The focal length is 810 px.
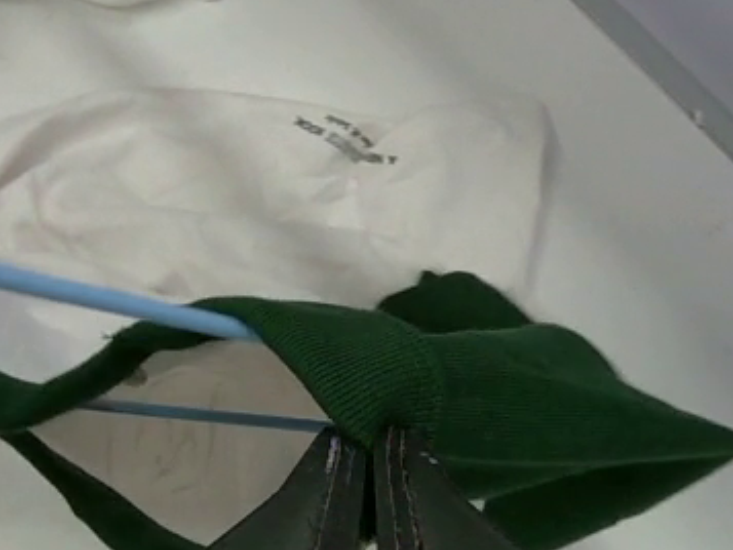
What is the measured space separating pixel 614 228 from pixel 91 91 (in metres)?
0.34

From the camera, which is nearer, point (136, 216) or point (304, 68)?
point (136, 216)

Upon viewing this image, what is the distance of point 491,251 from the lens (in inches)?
18.98

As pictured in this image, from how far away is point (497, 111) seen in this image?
521 mm

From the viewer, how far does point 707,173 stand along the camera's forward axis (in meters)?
0.52

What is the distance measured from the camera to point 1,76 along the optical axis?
523 millimetres

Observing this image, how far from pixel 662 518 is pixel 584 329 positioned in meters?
0.12

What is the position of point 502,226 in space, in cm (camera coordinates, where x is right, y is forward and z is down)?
(8.1, 48.7, -2.8)

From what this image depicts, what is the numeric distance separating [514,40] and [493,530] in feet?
1.64

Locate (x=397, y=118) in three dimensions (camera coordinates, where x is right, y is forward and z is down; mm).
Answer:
(20, 519, -98)

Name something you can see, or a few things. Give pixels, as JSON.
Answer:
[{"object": "t-shirt", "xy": [522, 409]}]

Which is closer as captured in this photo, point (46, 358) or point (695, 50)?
point (46, 358)

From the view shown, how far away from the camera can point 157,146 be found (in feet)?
1.64

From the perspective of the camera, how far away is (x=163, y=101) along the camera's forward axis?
0.51 m

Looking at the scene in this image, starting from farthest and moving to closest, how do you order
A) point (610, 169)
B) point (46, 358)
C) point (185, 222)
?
point (610, 169) > point (185, 222) > point (46, 358)

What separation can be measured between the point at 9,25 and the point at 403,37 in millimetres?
256

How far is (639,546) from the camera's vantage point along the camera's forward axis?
44.8 cm

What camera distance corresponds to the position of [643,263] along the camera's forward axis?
50.2cm
